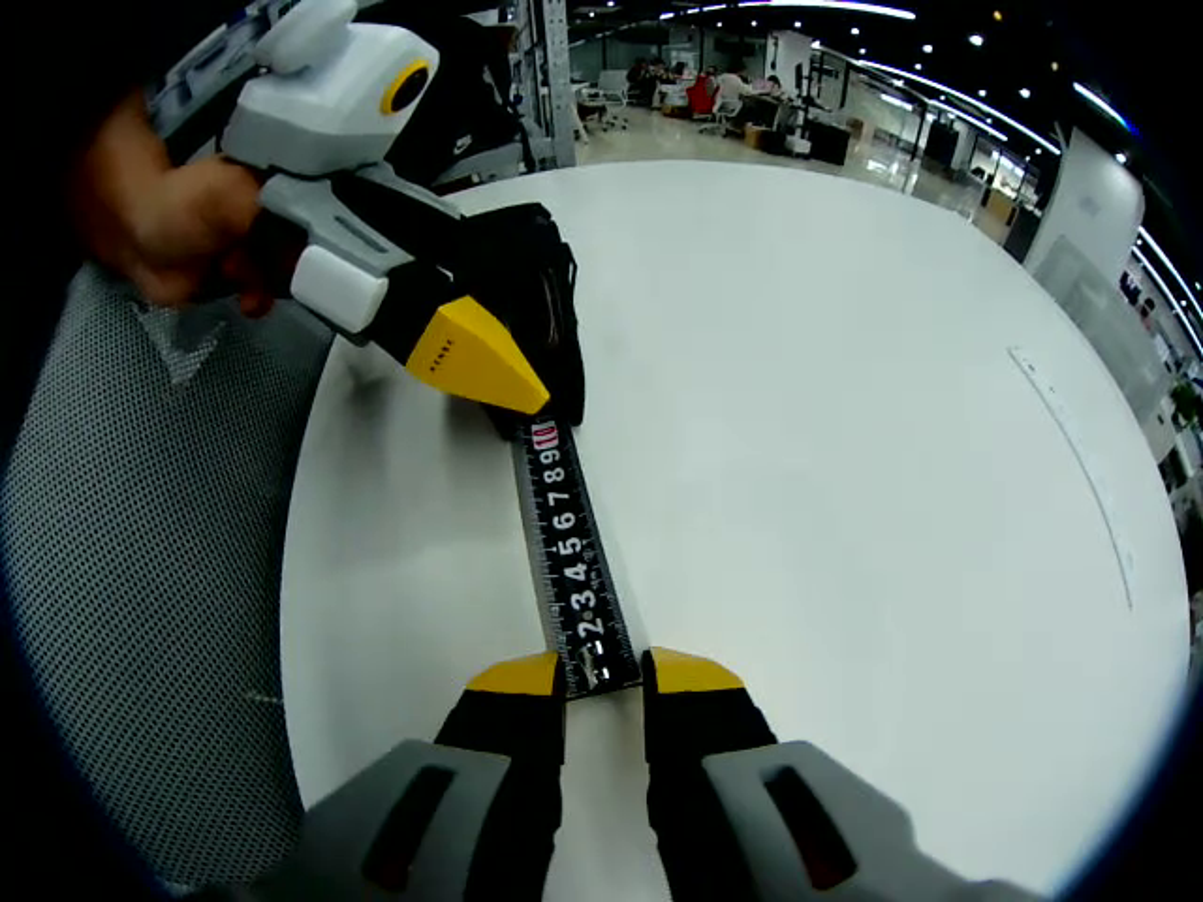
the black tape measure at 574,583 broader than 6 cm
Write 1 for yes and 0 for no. 0
